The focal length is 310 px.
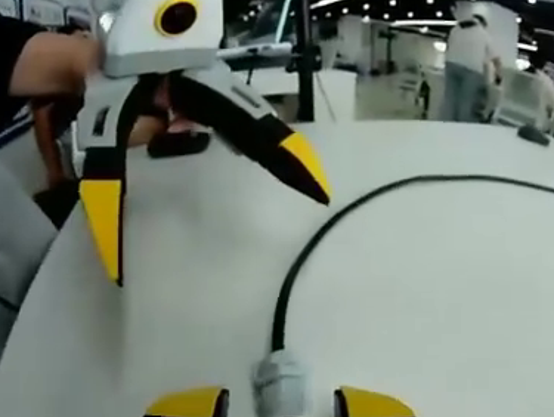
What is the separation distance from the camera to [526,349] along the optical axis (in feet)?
0.429

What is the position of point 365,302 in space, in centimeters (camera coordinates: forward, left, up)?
(18.0, -5.5, -5.6)

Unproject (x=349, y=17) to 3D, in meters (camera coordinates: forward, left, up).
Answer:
(4.884, -1.335, 3.540)

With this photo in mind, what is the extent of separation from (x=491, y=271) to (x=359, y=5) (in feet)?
19.949

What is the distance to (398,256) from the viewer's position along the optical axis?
22.0 cm

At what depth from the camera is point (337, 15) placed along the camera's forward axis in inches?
194.42

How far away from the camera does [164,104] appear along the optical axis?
0.704 ft

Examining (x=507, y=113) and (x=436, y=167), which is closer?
(x=436, y=167)

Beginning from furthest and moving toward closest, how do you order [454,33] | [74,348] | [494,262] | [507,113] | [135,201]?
1. [454,33]
2. [507,113]
3. [135,201]
4. [494,262]
5. [74,348]

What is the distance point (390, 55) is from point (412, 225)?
5.751m

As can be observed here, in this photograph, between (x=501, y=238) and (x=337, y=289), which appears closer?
(x=337, y=289)

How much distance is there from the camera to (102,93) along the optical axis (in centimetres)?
16.1

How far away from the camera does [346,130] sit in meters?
0.541

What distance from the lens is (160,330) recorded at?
163 millimetres

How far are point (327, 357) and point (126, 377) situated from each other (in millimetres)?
106

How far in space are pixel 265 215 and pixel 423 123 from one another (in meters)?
0.518

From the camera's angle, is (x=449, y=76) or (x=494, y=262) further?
(x=449, y=76)

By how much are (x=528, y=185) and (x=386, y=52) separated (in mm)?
5623

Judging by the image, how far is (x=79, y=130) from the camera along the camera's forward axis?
0.481 ft

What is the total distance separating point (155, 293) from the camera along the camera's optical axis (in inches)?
7.51

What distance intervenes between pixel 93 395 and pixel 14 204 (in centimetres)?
22.4

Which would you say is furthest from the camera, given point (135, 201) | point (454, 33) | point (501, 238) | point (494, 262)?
point (454, 33)

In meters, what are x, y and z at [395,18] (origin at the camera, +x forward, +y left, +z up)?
(4.652, -2.141, 3.492)
